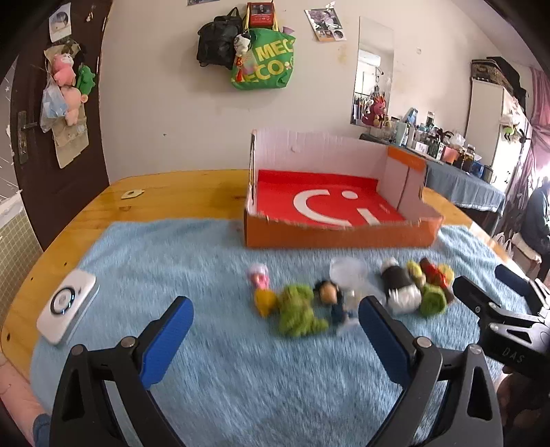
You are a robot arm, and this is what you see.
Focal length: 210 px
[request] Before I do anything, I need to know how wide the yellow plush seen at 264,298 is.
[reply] 1.9 centimeters
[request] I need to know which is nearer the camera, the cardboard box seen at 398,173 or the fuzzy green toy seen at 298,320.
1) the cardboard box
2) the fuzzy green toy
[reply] 2
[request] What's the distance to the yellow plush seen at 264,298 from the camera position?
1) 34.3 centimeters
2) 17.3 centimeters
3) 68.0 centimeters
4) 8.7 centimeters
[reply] 2
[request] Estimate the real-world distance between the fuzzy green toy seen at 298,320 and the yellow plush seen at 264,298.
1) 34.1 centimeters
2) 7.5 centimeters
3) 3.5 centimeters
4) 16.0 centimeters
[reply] 3
